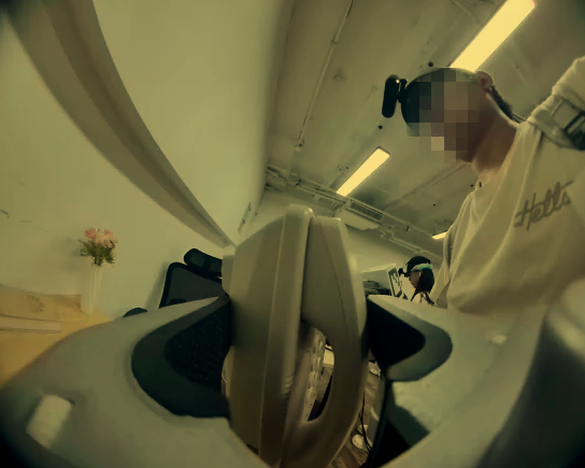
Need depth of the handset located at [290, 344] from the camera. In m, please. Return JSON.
{"estimate_m": 0.085}
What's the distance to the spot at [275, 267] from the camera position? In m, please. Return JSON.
{"estimate_m": 0.097}
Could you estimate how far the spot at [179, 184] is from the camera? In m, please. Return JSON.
{"estimate_m": 0.906}
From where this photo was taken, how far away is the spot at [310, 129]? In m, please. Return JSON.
{"estimate_m": 2.218}
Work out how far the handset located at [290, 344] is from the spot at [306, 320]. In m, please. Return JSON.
{"estimate_m": 0.017}
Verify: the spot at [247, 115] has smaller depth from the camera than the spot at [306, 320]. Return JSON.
{"estimate": false}
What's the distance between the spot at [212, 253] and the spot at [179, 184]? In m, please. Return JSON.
{"estimate_m": 1.569}
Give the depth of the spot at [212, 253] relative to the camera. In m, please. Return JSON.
{"estimate_m": 2.289}
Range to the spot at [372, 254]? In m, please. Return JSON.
{"estimate_m": 4.129}
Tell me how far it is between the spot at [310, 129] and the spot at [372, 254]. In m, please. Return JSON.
{"estimate_m": 3.497}
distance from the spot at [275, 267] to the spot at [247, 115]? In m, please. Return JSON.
{"estimate_m": 1.667}
